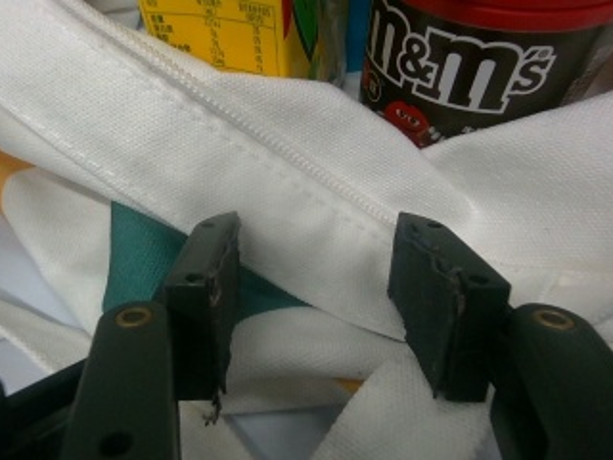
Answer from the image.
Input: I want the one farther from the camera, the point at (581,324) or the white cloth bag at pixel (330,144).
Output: The white cloth bag at pixel (330,144).
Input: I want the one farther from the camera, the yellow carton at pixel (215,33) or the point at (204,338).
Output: The yellow carton at pixel (215,33).
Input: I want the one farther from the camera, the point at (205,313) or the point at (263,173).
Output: The point at (263,173).
